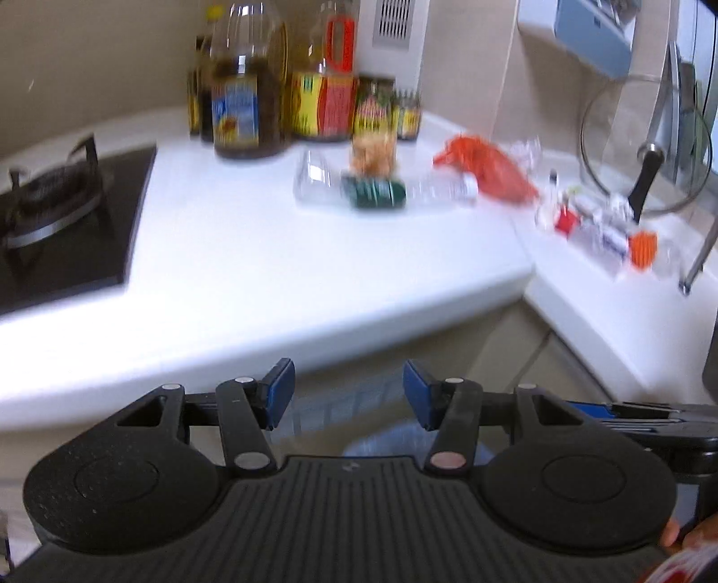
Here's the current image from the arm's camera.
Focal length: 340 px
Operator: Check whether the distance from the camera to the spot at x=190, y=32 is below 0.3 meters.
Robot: nope
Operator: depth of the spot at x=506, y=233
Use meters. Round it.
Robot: 0.36 meters
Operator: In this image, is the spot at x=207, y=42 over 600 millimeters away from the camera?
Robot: nope
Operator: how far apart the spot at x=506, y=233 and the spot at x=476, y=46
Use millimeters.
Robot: 334 millimeters
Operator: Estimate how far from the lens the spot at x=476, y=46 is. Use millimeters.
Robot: 420 millimeters
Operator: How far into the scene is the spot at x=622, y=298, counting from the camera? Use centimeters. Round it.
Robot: 30 centimeters
